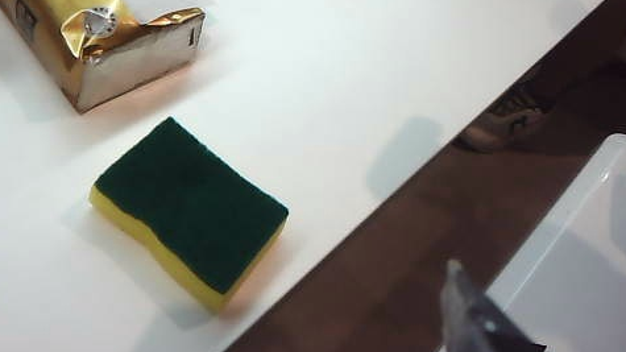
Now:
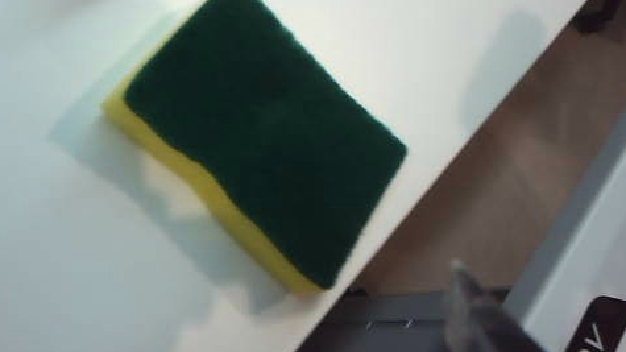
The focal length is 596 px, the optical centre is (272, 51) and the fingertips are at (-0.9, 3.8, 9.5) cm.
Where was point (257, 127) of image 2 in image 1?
[181, 201]
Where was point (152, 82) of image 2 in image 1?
[112, 175]
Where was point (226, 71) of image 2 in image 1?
[159, 169]
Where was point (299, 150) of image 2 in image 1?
[208, 212]
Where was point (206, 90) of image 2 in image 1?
[146, 179]
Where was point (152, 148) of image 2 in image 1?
[118, 221]
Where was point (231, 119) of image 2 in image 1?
[162, 195]
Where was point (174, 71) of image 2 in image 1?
[126, 170]
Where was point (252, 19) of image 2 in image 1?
[178, 139]
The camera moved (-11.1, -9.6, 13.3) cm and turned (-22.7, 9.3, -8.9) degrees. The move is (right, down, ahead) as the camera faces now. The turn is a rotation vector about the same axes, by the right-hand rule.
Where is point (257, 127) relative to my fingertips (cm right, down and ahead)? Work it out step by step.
Same point in image 1: (181, 201)
Lens distortion: small
Without the rotation = (181, 201) rotated by (22.7, -9.3, 8.9) degrees = (76, -61)
Shift in y = -61 − 127 = -188 px
Pixels from centre = -61 − 51 = -112 px
Depth = (focal length × move down − pixels from centre × move ahead) / shift = (596 × (-9.6) − (-112) × 13.3) / (-188) = (-5721.6 − (-1489.6)) / (-188) = -4232 / (-188) = 22.5 cm
Right of the camera = (x − centre x) × depth / focal length = (257 − 272) × 22.5 / 596 = -0.6 cm
Down from the camera = (y − centre y) × depth / focal length = (127 − 51) × 22.5 / 596 = 2.9 cm
Offset = (right, down, depth) − fingertips = (-0.6, 2.9, 22.5) − (-0.9, 3.8, 9.5) = (0.3, -0.9, 13.0) cm
If I closed now, would that point be between the fingertips? no
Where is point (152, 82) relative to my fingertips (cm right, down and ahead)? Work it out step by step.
Same point in image 1: (112, 175)
Lens distortion: small
Without the rotation = (112, 175) rotated by (22.7, -9.3, 8.9) degrees = (1, -100)
Shift in y = -100 − 82 = -182 px
Pixels from centre = -100 − 51 = -151 px
Depth = (focal length × move down − pixels from centre × move ahead) / shift = (596 × (-9.6) − (-151) × 13.3) / (-182) = (-5721.6 − (-2008.3)) / (-182) = -3713.3 / (-182) = 20.4 cm
Right of the camera = (x − centre x) × depth / focal length = (152 − 272) × 20.4 / 596 = -4.1 cm
Down from the camera = (y − centre y) × depth / focal length = (82 − 51) × 20.4 / 596 = 1.1 cm
Offset = (right, down, depth) − fingertips = (-4.1, 1.1, 20.4) − (-0.9, 3.8, 9.5) = (-3.2, -2.7, 10.9) cm
If I closed now, would that point be between the fingertips? no
